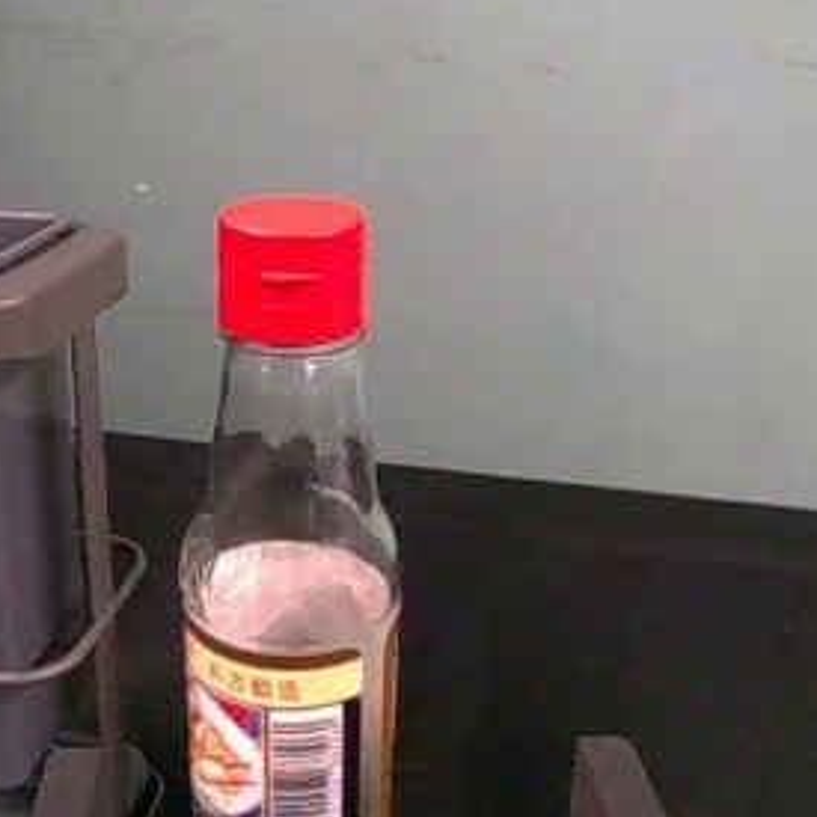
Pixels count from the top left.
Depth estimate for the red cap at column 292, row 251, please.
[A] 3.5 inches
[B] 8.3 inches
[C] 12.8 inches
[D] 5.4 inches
B
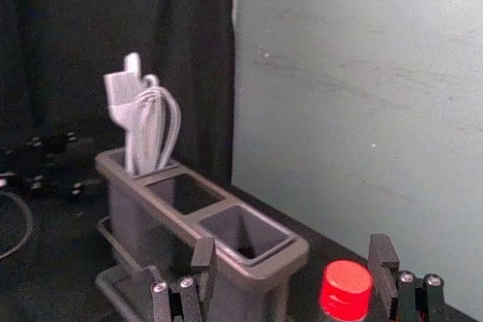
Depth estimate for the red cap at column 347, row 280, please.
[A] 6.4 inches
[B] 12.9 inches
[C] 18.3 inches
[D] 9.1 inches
D
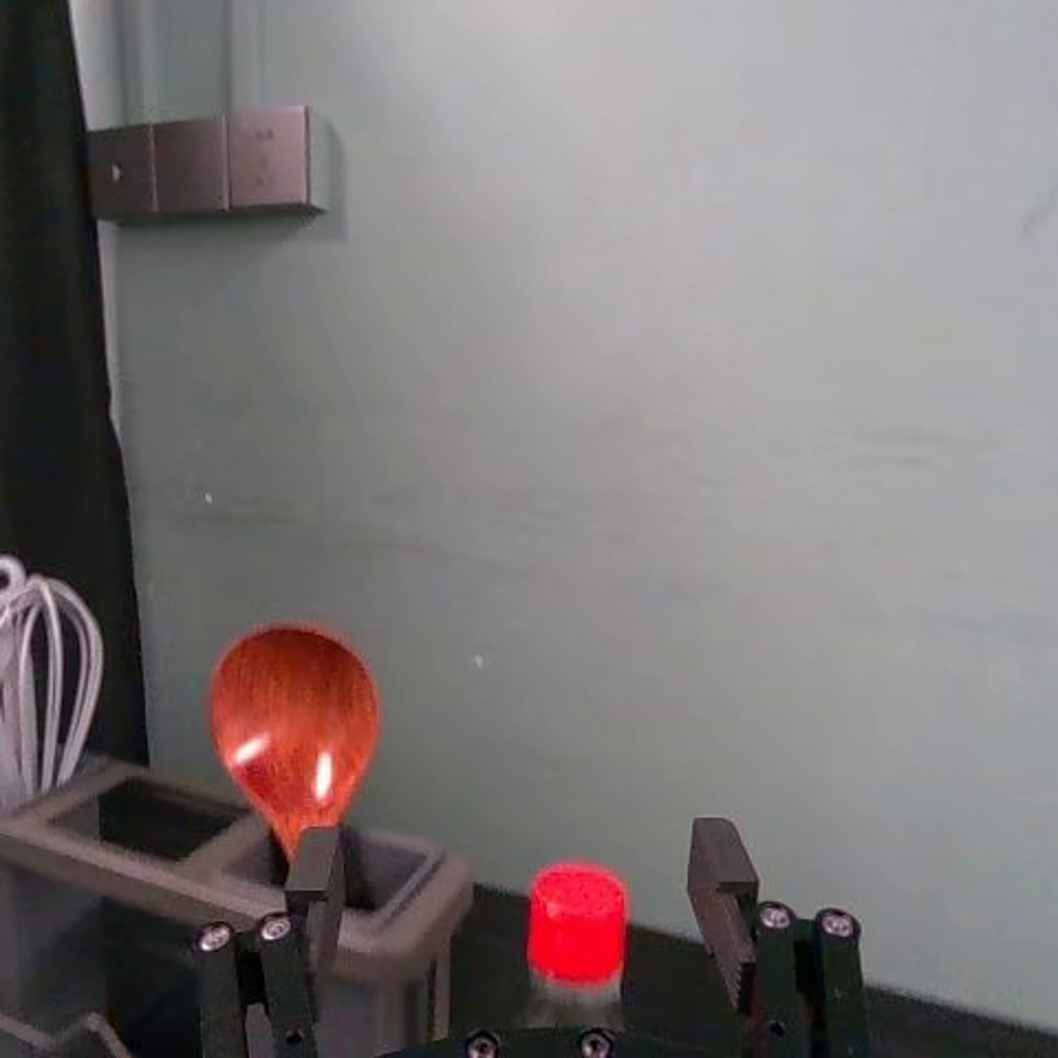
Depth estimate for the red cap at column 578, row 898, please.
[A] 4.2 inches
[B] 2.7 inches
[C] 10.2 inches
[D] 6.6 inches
C
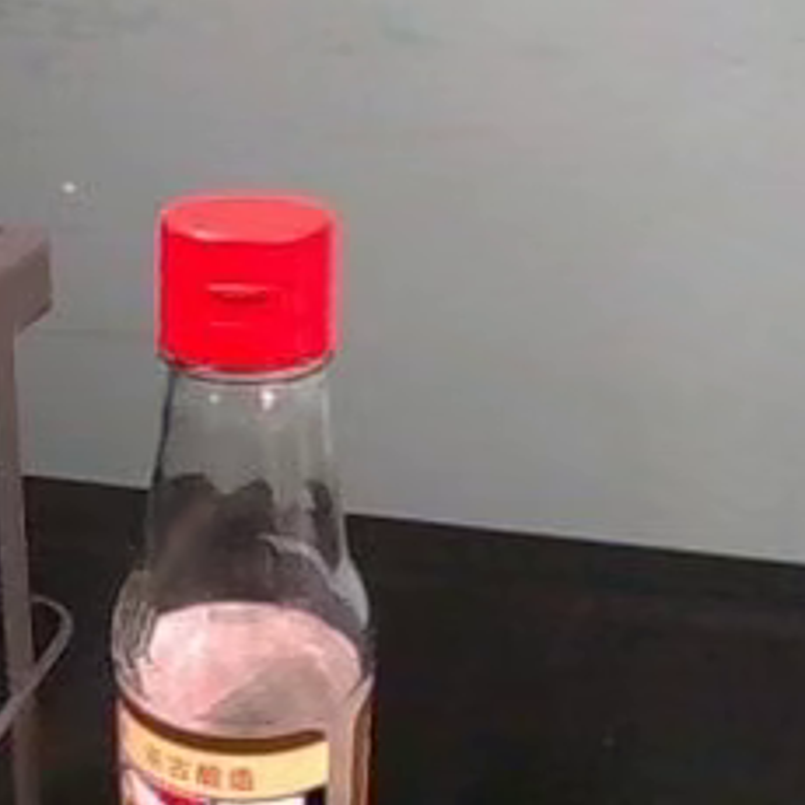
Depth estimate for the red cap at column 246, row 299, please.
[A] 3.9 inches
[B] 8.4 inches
B
